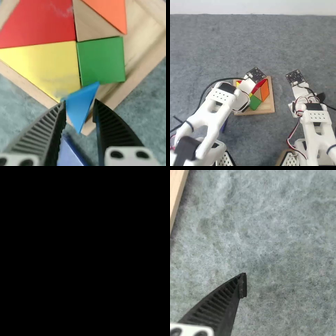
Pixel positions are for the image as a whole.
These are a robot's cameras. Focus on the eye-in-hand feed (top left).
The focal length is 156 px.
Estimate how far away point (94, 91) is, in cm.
11.7
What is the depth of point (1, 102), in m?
0.147
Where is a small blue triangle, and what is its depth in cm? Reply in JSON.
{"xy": [81, 101], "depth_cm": 12.1}
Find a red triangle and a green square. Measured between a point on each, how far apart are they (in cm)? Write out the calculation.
Red triangle: at (35, 22), depth ≈ 11.7 cm
Green square: at (101, 60), depth ≈ 12.3 cm
Offset in the image plane ≈ 5.7 cm
Depth offset = 12.3 - 11.7 = 0.6 cm
Straight-line distance = √(offset in the image plane² + depth offset²) = √(5.7² + 0.6²) = 5.7 cm
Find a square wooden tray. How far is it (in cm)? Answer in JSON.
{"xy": [154, 52], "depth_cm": 12.6}
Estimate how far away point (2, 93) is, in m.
0.144
